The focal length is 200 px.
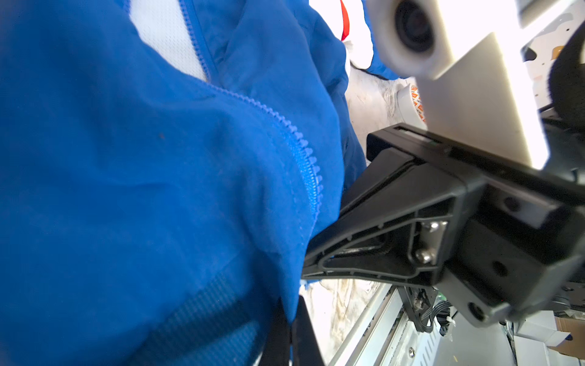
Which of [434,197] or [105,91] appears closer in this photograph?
[105,91]

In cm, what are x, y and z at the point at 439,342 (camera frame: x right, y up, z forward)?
(21.5, -19.9, 29.0)

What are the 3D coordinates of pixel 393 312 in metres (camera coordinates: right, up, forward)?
(0.124, -0.131, 0.240)

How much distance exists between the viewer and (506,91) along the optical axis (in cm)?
6.7

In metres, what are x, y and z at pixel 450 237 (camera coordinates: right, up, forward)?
(0.075, -0.019, 0.094)

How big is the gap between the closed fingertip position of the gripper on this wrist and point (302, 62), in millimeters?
108

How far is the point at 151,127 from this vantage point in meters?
0.063

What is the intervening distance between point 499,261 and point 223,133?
120 millimetres

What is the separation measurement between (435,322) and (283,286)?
1.095 ft

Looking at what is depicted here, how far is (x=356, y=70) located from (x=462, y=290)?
0.313 meters

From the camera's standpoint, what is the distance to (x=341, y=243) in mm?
100

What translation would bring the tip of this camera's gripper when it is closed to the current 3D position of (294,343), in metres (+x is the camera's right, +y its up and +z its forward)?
(0.003, 0.005, -0.028)

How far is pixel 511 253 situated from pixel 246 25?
15.4 cm

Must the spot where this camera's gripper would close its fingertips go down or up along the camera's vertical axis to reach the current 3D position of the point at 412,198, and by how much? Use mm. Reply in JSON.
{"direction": "up", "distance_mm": 49}

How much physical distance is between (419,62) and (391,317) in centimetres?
25.2

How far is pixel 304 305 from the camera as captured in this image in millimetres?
85

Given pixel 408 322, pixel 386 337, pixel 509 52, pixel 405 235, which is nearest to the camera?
pixel 509 52

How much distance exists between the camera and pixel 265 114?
0.080m

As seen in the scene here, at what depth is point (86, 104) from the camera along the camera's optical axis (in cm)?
6.1

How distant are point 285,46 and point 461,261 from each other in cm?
13.2

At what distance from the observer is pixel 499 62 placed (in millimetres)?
63

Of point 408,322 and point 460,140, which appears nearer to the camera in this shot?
point 460,140

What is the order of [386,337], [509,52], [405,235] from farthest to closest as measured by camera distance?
[386,337], [405,235], [509,52]

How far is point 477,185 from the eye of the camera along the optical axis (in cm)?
8.3

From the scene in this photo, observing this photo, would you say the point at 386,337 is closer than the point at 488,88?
No

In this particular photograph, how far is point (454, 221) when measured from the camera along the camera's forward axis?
0.089 meters

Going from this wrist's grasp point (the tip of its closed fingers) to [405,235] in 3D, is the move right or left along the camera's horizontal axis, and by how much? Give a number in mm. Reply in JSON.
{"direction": "right", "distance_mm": 61}
